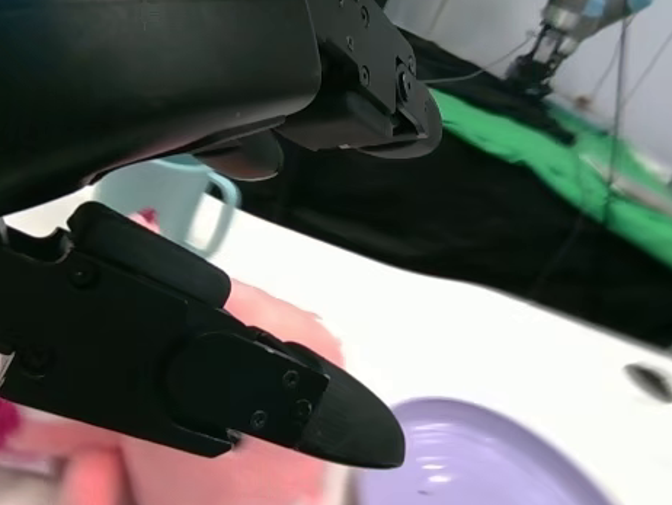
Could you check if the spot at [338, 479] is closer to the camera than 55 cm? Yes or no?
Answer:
Yes.
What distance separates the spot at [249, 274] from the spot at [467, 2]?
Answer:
Roughly 167.5 cm.
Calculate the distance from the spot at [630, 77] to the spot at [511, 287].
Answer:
Roughly 141.5 cm.
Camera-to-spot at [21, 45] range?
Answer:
Roughly 5.8 cm.
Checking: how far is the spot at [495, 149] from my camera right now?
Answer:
Roughly 89.6 cm.
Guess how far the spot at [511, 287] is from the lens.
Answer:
Roughly 97.2 cm.
